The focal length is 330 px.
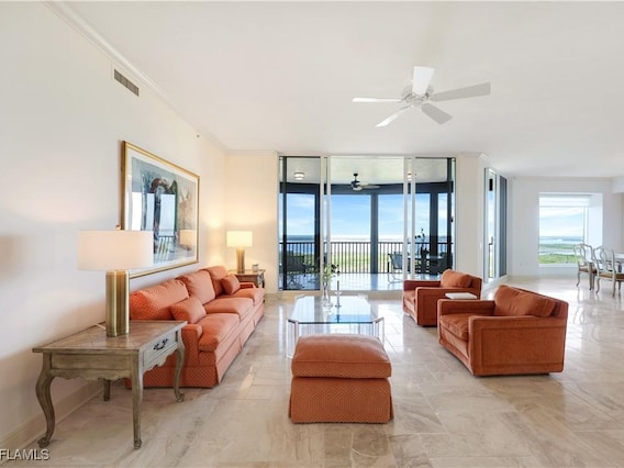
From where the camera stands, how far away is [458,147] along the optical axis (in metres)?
6.17

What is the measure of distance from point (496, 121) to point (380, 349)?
3943 mm

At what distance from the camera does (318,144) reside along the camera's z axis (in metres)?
6.05

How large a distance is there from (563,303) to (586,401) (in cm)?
87

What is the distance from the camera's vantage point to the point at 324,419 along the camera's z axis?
234cm

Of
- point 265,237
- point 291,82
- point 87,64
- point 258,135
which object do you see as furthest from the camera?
point 265,237

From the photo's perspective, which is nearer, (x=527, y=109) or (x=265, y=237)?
(x=527, y=109)

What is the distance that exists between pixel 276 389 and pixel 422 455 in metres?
1.33

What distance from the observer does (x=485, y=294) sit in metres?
7.23

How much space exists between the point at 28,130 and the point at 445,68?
11.1 feet

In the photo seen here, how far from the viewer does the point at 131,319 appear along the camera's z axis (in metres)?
2.90

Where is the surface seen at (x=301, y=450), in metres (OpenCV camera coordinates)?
(-0.06, 1.36, 2.06)

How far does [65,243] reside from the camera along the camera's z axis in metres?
2.52

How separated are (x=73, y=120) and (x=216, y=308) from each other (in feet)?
7.49

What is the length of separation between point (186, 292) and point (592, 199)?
11602mm

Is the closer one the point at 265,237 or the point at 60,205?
the point at 60,205

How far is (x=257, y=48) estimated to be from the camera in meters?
2.87

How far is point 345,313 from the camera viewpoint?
3.81 metres

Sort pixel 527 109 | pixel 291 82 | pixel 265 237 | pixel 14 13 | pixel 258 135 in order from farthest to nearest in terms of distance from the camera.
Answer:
pixel 265 237 → pixel 258 135 → pixel 527 109 → pixel 291 82 → pixel 14 13

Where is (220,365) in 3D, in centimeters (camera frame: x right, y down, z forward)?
(-83, 119, 301)

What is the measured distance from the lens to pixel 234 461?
1982 millimetres

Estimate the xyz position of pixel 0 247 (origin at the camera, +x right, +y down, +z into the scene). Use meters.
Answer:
(-1.86, 0.08, 2.04)

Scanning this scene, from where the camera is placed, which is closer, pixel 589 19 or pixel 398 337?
pixel 589 19
